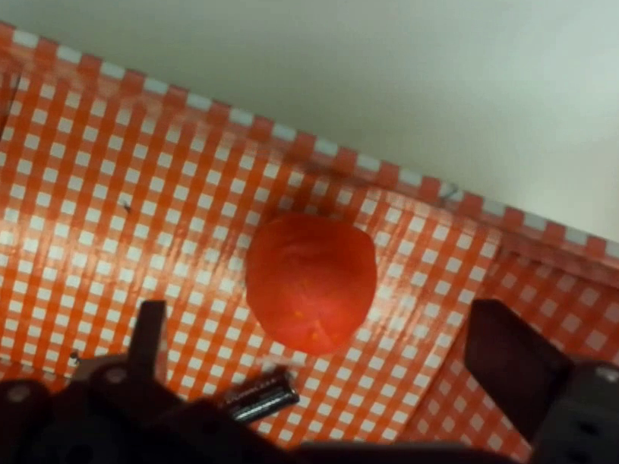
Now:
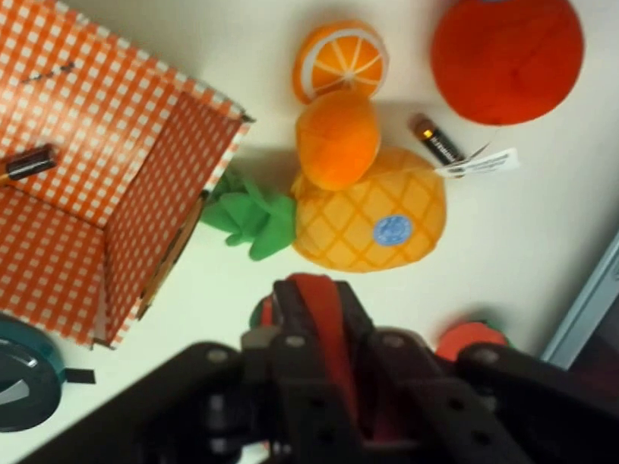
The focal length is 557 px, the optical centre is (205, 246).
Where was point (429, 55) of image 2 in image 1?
out of view
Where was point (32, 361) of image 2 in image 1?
out of view
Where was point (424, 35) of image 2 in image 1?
out of view
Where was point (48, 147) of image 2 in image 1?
[283, 371]
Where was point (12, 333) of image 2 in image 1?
out of view
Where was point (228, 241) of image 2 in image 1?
out of view
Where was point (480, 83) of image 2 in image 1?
out of view
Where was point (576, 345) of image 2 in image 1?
out of view
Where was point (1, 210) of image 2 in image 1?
out of view
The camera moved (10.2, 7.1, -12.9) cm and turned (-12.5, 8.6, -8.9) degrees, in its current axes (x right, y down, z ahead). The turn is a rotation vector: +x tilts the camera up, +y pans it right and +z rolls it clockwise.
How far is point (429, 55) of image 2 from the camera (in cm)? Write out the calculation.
Same point in image 1: out of view, so can't triangulate
Depth ≈ 36.4 cm
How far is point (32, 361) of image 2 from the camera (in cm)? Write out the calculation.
Same point in image 1: out of view, so can't triangulate
Depth ≈ 46.4 cm
